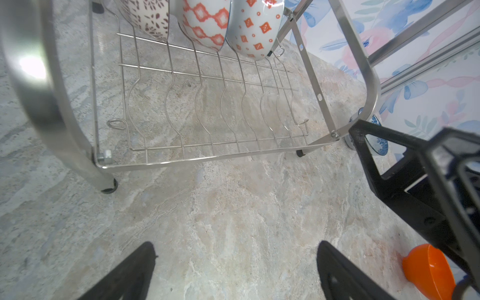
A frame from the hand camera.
Am I to the right of the white bowl @ (255, 20), meaning I should slide left? (Y/N)

N

For alignment with the dish rack @ (39, 85), would you move the gripper left or right?

left

How far should the end effector advance along its axis to be level with the dish rack @ (39, 85)? A rough figure will do.

about 0.01 m

